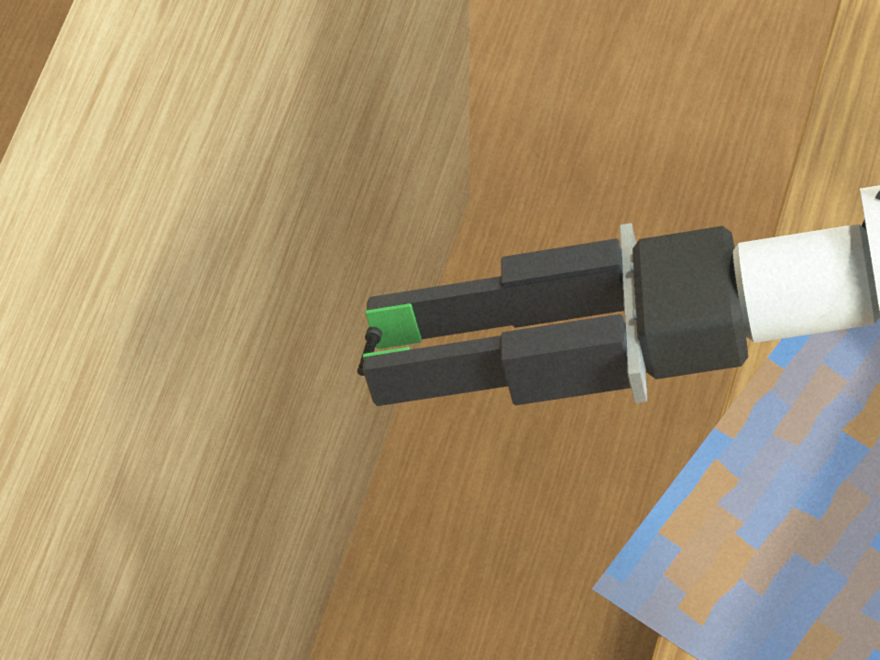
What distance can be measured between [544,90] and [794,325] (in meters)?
1.252

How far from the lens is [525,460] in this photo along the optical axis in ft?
7.386

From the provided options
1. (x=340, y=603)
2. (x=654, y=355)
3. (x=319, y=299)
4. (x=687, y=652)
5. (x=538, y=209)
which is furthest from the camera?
(x=538, y=209)

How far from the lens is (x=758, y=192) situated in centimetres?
237.5

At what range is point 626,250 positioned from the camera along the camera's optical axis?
124.4cm

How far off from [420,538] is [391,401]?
99.9 centimetres

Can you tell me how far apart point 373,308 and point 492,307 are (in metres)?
0.057

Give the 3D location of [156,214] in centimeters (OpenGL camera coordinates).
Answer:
(-14.6, 6.0, -134.9)

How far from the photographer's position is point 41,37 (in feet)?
8.082

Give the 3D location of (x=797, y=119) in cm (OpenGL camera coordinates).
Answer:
(33.0, 19.4, -241.1)

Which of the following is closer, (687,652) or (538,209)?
(687,652)

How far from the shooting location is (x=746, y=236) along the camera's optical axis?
2354 mm

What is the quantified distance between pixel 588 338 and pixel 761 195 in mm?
1207

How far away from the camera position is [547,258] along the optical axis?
124.4cm

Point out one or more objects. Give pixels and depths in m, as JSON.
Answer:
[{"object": "bolt", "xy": [372, 340], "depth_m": 1.247}]

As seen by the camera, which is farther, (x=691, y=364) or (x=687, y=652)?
(x=687, y=652)

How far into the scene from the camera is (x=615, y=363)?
3.925 feet

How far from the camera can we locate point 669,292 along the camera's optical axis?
1.204m
